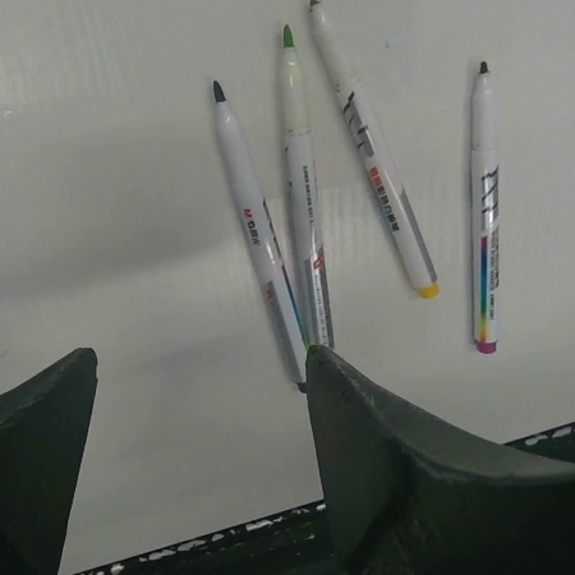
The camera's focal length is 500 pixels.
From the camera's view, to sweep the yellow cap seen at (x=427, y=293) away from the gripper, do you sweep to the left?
no

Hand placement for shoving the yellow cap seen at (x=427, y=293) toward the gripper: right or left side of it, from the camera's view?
right

